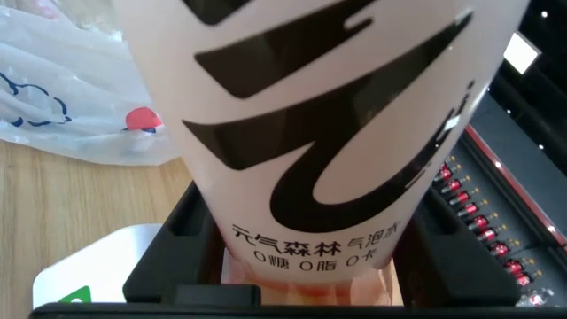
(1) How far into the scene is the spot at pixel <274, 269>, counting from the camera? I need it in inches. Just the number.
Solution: 3.2
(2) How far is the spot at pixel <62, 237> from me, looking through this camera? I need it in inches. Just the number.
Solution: 5.6
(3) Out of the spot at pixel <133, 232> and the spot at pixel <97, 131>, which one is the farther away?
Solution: spot at pixel <97, 131>
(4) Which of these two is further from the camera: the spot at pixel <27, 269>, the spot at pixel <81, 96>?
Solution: spot at pixel <81, 96>
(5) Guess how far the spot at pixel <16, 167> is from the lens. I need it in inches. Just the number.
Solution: 5.6
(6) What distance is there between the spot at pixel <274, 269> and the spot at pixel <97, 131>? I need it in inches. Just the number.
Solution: 6.0
